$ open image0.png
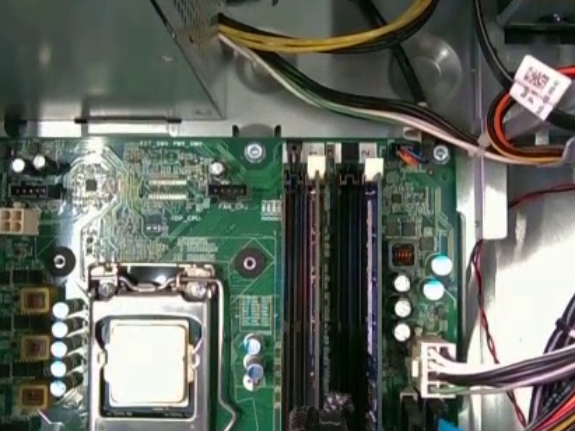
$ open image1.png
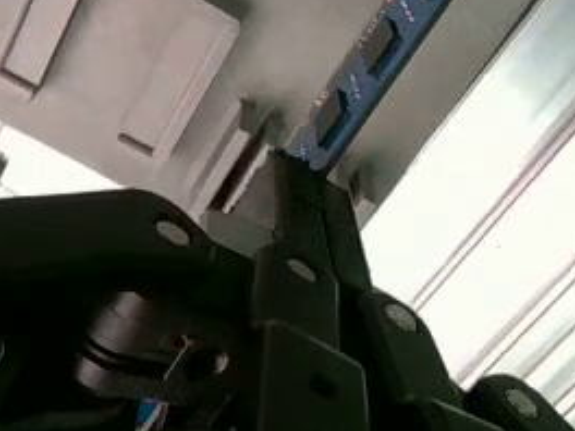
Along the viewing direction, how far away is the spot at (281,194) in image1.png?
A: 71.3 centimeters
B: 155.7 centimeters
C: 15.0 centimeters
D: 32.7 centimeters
C

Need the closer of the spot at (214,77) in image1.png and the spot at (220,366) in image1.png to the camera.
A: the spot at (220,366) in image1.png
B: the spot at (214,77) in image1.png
A

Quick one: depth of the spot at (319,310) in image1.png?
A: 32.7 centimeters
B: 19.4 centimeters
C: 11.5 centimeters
C

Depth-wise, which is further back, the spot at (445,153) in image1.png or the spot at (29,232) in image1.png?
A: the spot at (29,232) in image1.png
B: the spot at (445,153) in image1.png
B

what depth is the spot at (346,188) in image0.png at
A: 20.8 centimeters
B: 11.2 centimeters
A

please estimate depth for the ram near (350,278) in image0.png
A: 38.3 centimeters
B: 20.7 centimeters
B

